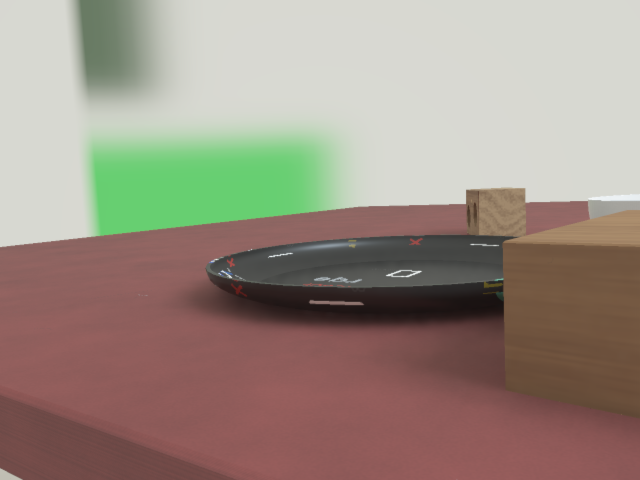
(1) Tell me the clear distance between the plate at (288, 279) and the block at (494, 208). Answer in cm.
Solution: 12.5 centimeters.
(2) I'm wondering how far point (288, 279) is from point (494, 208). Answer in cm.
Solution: 26.2 centimeters.
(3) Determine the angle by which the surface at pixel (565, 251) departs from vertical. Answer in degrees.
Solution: 0°.
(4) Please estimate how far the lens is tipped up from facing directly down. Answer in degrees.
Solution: 85°.
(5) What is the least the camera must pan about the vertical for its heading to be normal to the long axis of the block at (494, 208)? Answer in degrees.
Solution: 83°.
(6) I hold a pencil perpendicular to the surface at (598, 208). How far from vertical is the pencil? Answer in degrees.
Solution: 86°.
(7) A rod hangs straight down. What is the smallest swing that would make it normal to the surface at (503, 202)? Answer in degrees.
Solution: 90°.
